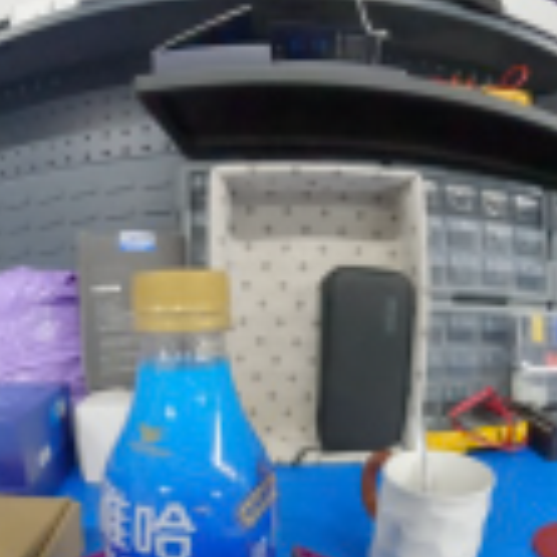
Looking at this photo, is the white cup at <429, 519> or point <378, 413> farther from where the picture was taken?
point <378, 413>

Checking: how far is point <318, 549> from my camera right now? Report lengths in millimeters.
Estimated at 311 mm.

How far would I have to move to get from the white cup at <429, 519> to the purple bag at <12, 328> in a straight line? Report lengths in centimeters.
Looks like 51.9 cm.

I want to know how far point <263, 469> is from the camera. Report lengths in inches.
The camera is 4.8 in from point <263, 469>.

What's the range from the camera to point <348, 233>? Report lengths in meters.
Somewhere near 0.573 m.

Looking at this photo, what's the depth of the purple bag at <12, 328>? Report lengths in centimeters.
Maybe 49.1 cm.

